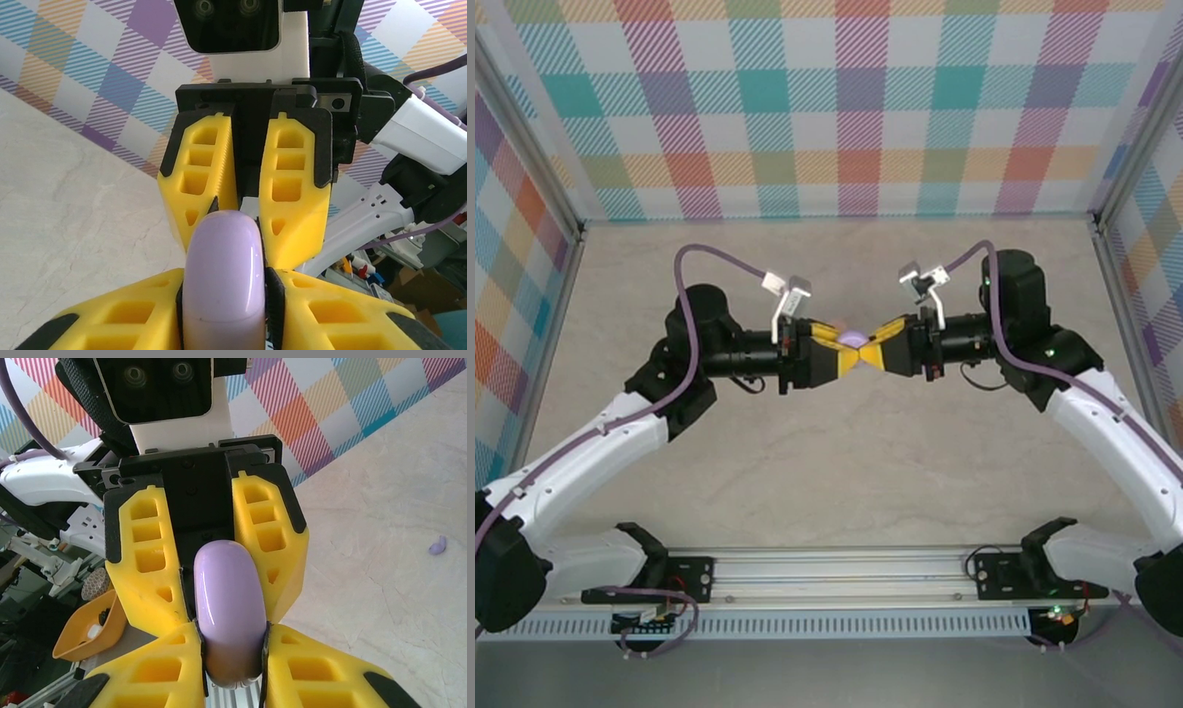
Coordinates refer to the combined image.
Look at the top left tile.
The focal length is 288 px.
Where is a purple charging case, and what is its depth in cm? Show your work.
Position in the image: (222, 281)
Edges: (184, 279), (264, 279)
Size in the image = 264 - 184 = 80 px
True size ≈ 1.9 cm
Distance from the camera = focal length * true size / size in the image = 288 * 1.9 / 80 = 6.8 cm
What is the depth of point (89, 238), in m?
0.460
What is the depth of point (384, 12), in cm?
56.3
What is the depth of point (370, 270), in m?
0.921
